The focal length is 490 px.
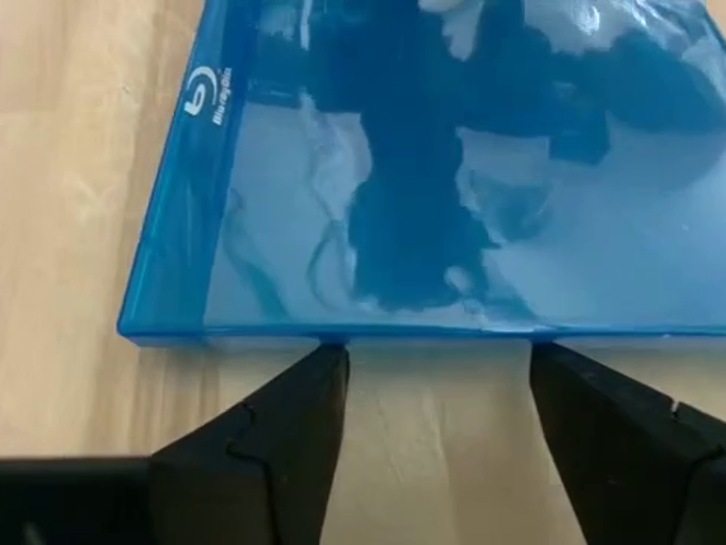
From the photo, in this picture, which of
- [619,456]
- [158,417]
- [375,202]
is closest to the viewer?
[619,456]

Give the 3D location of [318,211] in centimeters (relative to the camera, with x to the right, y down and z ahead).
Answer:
(-1.2, -1.7, 13.5)

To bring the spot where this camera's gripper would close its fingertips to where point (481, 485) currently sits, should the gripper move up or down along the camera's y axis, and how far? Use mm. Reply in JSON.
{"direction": "down", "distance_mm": 27}

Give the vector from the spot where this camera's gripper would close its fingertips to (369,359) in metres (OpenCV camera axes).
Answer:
(-0.016, 0.002, 0.012)

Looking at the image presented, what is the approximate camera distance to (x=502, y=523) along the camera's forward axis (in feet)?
0.334

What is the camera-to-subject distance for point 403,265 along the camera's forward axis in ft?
0.416

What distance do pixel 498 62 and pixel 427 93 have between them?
2.8 cm

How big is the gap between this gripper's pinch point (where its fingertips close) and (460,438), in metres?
0.020

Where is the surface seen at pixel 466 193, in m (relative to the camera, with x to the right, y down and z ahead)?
(0.029, -0.022, 0.138)

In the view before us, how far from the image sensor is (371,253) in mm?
129

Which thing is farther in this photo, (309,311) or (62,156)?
(62,156)

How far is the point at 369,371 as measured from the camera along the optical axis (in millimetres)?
119

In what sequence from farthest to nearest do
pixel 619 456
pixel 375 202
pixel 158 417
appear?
pixel 375 202 → pixel 158 417 → pixel 619 456

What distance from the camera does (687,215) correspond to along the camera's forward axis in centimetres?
13.5

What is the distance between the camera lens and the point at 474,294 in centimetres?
12.3

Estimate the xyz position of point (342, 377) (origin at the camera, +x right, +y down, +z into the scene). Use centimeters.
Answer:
(-0.4, 2.0, 9.6)

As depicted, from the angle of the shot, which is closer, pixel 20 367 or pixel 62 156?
pixel 20 367

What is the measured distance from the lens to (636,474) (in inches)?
2.64

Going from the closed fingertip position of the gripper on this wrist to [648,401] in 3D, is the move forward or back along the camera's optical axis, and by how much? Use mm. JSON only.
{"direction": "back", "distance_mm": 36}

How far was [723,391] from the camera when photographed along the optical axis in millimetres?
119

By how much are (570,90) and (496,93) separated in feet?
0.082

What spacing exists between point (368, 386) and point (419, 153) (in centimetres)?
6.9

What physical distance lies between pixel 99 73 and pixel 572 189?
151mm

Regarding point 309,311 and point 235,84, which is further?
point 235,84

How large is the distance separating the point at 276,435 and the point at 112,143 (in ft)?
0.390

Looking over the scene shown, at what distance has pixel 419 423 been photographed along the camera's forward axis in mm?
112
